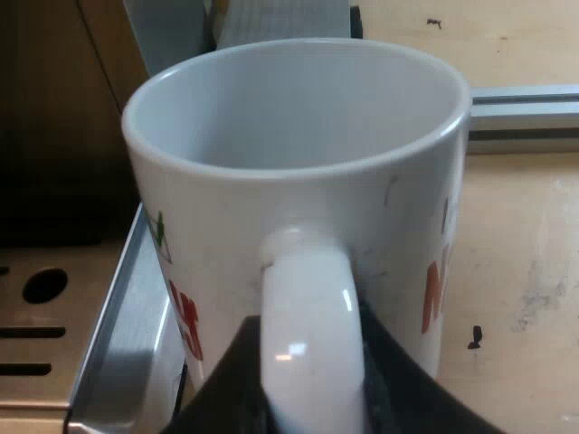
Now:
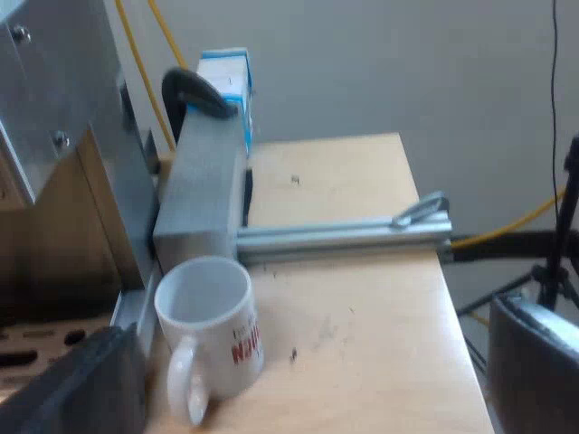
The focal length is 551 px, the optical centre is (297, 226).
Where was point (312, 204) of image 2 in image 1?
[470, 61]
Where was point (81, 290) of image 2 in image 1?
[71, 191]
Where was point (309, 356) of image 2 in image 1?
[510, 345]
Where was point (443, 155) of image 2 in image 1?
out of view
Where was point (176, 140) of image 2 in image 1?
out of view
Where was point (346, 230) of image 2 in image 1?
[556, 100]
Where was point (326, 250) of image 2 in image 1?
[513, 136]
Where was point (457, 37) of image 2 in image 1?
out of view
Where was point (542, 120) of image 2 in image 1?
out of view
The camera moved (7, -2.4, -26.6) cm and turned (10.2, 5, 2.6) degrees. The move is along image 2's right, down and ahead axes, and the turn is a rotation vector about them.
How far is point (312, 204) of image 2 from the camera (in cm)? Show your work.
In image 1: (470, 61)
Lens distortion: small
Corrected for the turn = (470, 61) rotated by (-10.2, -5, -2.6) degrees = (408, 160)
Disparity in x = 408 - 312 = 96 px
Pixels from centre = 408 - 297 = 111 px
Depth = (focal length * move right - pixels from centre * move ahead) / disparity = (551 * 7 - 111 * (-26.6)) / 96 = (3857 - (-2952.6)) / 96 = 6809.6 / 96 = 70.9 cm
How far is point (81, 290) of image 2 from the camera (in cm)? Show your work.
In image 1: (71, 191)
Lens distortion: small
Corrected for the turn = (71, 191) rotated by (-10.2, -5, -2.6) degrees = (12, 302)
Disparity in x = 12 - 81 = -69 px
Pixels from centre = 12 - 297 = -285 px
Depth = (focal length * move right - pixels from centre * move ahead) / disparity = (551 * 7 - (-285) * (-26.6)) / (-69) = (3857 - 7581) / (-69) = -3724 / (-69) = 54.0 cm
